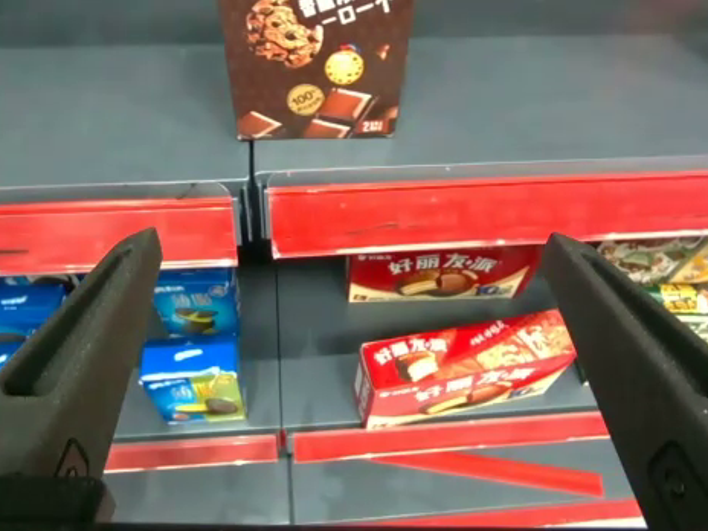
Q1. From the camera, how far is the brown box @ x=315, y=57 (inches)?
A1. Close to 10.2in.

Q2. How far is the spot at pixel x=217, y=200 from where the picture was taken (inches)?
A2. It's about 10.9in away.

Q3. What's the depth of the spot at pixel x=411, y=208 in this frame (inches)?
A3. 12.0in, roughly.

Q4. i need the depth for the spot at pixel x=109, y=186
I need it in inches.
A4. That's 10.4in.

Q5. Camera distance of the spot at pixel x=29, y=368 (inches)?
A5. That's 3.1in.

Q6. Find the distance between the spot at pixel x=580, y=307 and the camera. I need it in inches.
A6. I'd estimate 4.4in.

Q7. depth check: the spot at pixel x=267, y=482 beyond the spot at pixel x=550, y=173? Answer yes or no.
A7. Yes.

